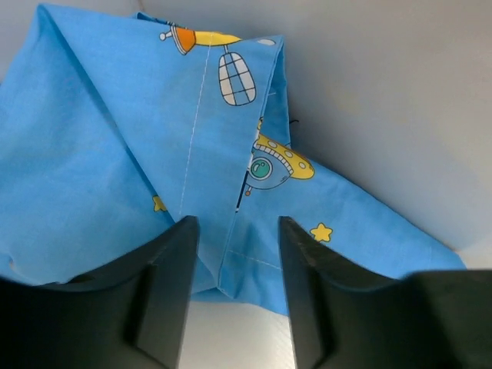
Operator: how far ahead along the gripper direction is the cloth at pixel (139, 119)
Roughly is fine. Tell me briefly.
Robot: About 4 centimeters.
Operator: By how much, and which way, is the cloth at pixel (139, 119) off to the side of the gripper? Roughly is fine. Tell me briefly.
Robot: 5 centimeters left or so.
